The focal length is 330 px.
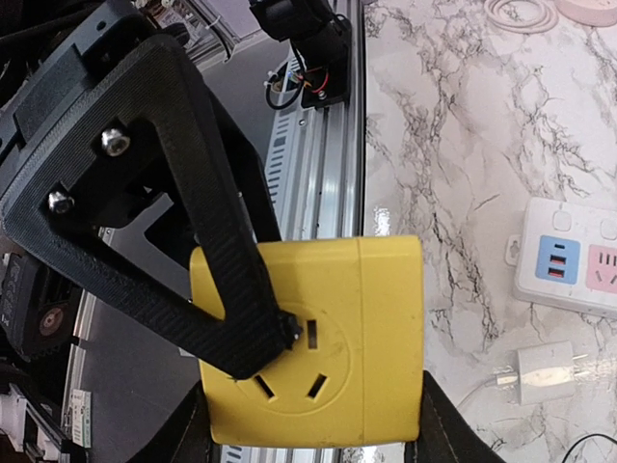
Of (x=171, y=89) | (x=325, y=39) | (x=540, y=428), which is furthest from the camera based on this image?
(x=325, y=39)

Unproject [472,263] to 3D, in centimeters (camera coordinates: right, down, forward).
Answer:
(14.5, 2.9, 25.5)

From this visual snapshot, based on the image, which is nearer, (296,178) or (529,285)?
(529,285)

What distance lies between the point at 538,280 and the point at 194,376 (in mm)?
363

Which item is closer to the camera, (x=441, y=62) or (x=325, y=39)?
(x=441, y=62)

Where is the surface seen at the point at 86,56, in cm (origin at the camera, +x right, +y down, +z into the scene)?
(-5.5, -4.4, 6.5)

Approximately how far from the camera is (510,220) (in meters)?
0.25

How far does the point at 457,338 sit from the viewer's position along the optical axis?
0.24 m

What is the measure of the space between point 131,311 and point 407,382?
70 mm

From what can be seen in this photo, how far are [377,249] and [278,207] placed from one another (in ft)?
1.05

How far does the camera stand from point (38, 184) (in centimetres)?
6.1

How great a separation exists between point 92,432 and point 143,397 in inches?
6.98

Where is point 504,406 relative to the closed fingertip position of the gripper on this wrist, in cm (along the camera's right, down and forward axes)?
(15.4, 8.3, 10.3)

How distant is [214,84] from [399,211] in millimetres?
495

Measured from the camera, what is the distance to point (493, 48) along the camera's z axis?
32.4cm

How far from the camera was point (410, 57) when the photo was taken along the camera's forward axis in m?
0.38

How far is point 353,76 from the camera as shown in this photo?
0.42 m

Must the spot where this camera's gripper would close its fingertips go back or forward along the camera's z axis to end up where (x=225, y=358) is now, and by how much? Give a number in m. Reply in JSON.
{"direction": "back", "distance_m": 0.020}

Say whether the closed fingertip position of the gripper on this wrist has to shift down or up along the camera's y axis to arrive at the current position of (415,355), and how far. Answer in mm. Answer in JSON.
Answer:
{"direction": "up", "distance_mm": 20}

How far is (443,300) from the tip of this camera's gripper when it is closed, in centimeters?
20.1

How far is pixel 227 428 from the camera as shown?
0.257 ft

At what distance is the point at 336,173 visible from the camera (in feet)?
1.21

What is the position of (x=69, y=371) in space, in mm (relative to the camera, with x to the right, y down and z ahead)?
(-460, 283, 511)

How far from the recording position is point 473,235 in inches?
10.35

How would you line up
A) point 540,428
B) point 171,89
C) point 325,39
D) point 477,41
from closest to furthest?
point 171,89, point 540,428, point 477,41, point 325,39

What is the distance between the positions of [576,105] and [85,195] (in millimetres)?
399
